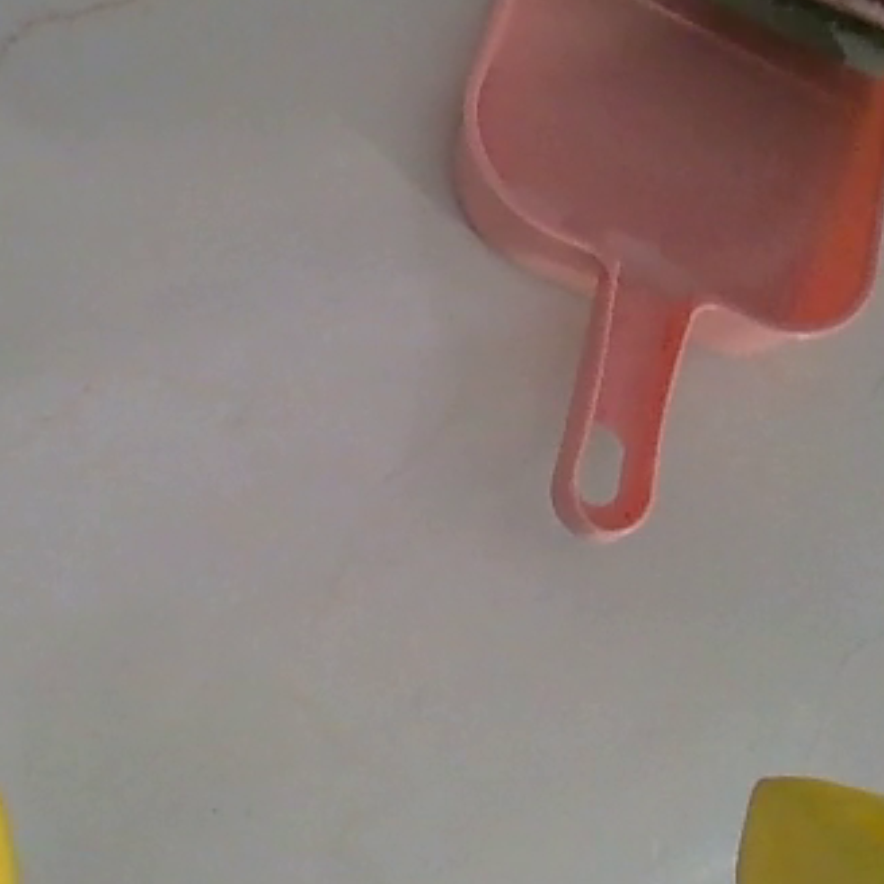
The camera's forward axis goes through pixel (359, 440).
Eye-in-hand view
Give the 3D coordinates of the pink handle relative to the camera origin, in millimeters, with the axis convention x right, y down, z forward.
Answer:
[80, -30, 306]
What is the 3D position of the pink dustpan relative to the camera, given as x, y, z in millimeters with axes x right, y down, z forward?
Answer:
[99, -91, 341]
